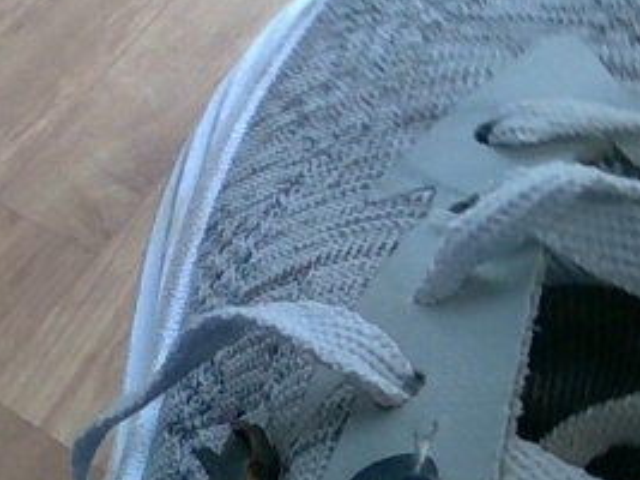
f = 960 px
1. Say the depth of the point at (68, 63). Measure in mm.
Depth: 815 mm.
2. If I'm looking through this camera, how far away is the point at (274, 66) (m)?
Somewhere near 0.148 m.
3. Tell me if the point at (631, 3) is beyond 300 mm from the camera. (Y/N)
N
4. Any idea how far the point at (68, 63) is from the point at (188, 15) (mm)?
It's about 112 mm.
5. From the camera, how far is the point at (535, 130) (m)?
Estimated at 0.119 m.
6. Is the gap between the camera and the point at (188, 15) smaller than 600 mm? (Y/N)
N
